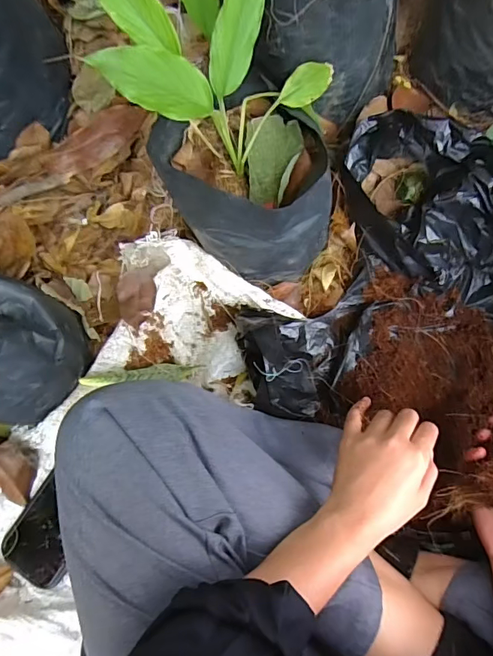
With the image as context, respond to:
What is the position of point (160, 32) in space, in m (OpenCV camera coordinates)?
(-0.065, -0.225, 0.377)

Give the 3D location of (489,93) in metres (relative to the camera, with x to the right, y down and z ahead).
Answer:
(0.265, -0.251, 0.507)

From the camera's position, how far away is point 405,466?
0.347 metres

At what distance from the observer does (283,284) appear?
0.532m

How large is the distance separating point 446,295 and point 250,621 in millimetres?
397

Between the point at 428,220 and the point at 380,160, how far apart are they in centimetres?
10.4

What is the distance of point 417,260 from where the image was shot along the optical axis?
1.601 feet

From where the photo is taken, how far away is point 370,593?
348 millimetres

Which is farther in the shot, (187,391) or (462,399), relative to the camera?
(462,399)

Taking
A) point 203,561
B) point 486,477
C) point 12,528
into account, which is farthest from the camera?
point 12,528

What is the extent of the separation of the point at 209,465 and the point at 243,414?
109 millimetres

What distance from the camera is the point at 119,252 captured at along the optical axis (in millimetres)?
605

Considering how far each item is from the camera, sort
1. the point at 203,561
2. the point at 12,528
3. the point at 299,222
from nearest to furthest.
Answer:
the point at 203,561 → the point at 299,222 → the point at 12,528

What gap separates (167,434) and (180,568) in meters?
0.101

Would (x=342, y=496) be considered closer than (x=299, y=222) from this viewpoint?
Yes

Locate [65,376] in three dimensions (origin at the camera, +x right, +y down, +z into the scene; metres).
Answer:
(-0.201, 0.057, 0.507)

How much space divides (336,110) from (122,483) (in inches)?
17.76

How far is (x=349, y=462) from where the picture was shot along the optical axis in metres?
0.365

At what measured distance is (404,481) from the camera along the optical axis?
1.130ft

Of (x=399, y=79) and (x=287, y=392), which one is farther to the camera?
(x=399, y=79)

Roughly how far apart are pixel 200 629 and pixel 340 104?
52.3 cm

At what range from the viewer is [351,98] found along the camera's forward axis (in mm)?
520

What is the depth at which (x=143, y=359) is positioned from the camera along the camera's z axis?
0.538m
